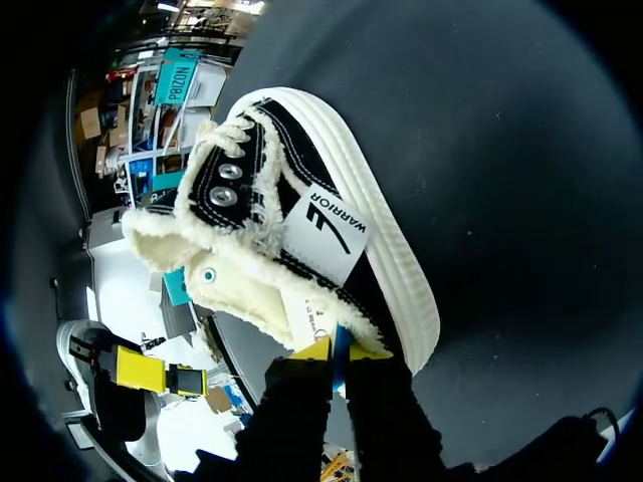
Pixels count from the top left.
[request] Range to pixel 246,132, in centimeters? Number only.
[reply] 10.4
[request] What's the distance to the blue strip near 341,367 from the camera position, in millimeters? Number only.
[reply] 87
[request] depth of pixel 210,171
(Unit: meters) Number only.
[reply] 0.075
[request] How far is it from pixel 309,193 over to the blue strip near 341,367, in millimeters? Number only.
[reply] 82
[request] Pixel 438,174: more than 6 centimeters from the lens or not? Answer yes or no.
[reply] Yes
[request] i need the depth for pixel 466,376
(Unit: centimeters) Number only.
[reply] 9.8
